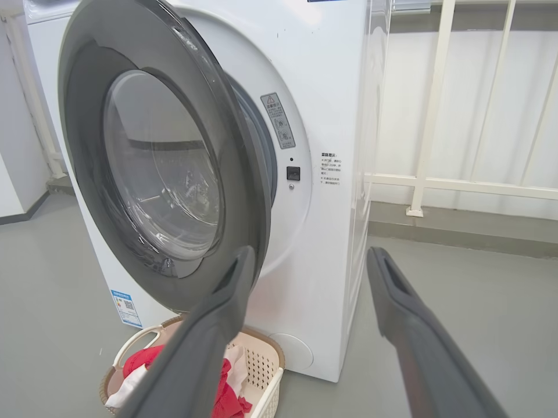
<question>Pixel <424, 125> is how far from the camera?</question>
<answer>From where the picture was taken, pixel <424, 125> is about 111.4 cm away.</answer>
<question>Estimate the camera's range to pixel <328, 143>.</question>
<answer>The depth at pixel <328, 143> is 39.2 cm.</answer>
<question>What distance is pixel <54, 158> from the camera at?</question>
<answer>Pixel <54, 158> has a depth from the camera of 165.7 cm.</answer>
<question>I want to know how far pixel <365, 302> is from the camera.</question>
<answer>From where the picture was taken, pixel <365, 302> is about 79.7 cm away.</answer>
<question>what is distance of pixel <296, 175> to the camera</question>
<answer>The depth at pixel <296, 175> is 44.5 cm.</answer>
